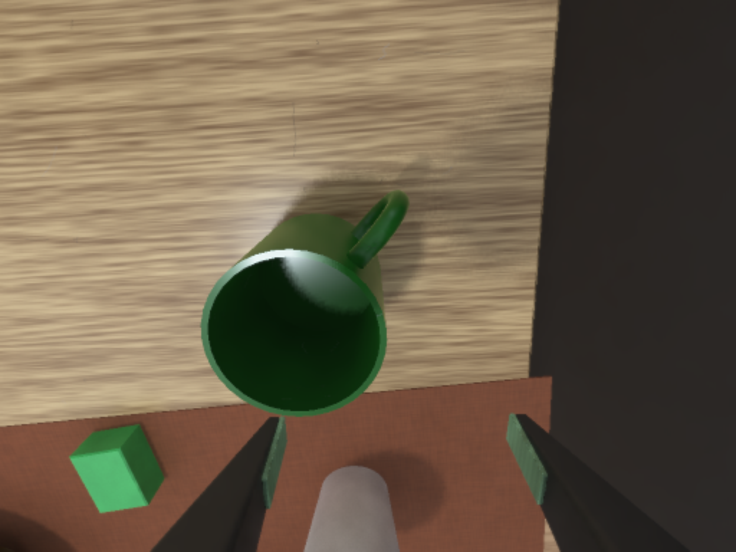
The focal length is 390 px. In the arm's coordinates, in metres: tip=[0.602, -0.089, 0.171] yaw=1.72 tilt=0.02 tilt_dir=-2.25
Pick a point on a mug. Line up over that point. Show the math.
Mug: pixel (304, 312)
Going straight down, the gripper lands at: (381, 277)
Error right in the image ≈ -0.052 m
Error up in the image ≈ -0.023 m
Image right, in the arm's axes = (cos(yaw), sin(yaw)) = (cos(1.72), sin(1.72)) = (-0.149, 0.989)
Image up, in the arm's axes = (-sin(yaw), cos(yaw)) = (-0.989, -0.149)
Move = error right × image right + error up × image up = -0.052 × (-0.149, 0.989) + (-0.023) × (-0.989, -0.149) = (0.030, -0.048) m
Goal = tip + move = (0.602, -0.089) + (0.030, -0.048) = (0.632, -0.137) m
Length of the move = √(0.030² + (-0.048)²) = 0.057 m
Lined up to begin with (within 0.02 m)? 0.057 ≥ 0.02, so no
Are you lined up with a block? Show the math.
Block: pixel (118, 469)
Going straight down, the gripper lands at: (381, 277)
Error right in the image ≈ -0.183 m
Error up in the image ≈ -0.128 m
Image right, in the arm's axes = (cos(yaw), sin(yaw)) = (cos(1.72), sin(1.72)) = (-0.149, 0.989)
Image up, in the arm's axes = (-sin(yaw), cos(yaw)) = (-0.989, -0.149)
Move = error right × image right + error up × image up = -0.183 × (-0.149, 0.989) + (-0.128) × (-0.989, -0.149) = (0.154, -0.162) m
Goal = tip + move = (0.602, -0.089) + (0.154, -0.162) = (0.756, -0.251) m
Length of the move = √(0.154² + (-0.162)²) = 0.224 m
Lined up (within 0.02 m)? 0.224 ≥ 0.02, so no
